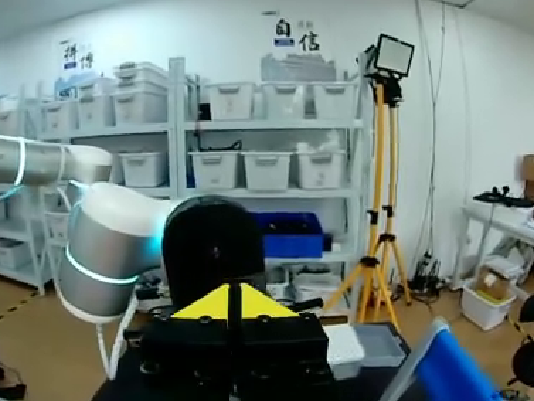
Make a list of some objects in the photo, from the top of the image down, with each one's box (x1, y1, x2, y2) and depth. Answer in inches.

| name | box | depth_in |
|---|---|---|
| white plastic storage bin | [113, 62, 169, 91] | 71.5 |
| white plastic storage bin | [204, 82, 255, 120] | 69.3 |
| white plastic storage bin | [262, 82, 306, 120] | 69.4 |
| white box | [313, 82, 358, 120] | 67.4 |
| white box | [112, 84, 167, 126] | 73.1 |
| white box | [78, 92, 115, 130] | 74.3 |
| white plastic storage bin | [42, 99, 78, 135] | 75.8 |
| white box | [190, 150, 241, 190] | 70.3 |
| white plastic storage bin | [297, 150, 346, 190] | 67.5 |
| white plastic storage bin | [241, 152, 292, 191] | 68.1 |
| white plastic storage bin | [120, 152, 167, 187] | 76.0 |
| blue storage box | [252, 213, 323, 259] | 70.0 |

